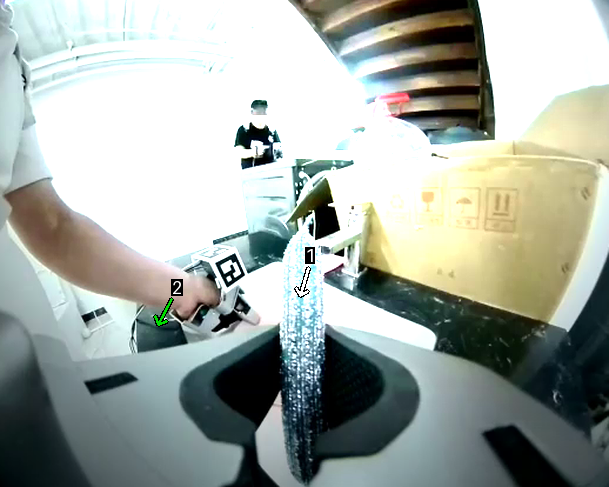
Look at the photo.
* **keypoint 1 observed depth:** 0.07 metres
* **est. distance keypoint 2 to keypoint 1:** 0.37 metres
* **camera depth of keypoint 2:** 0.27 metres
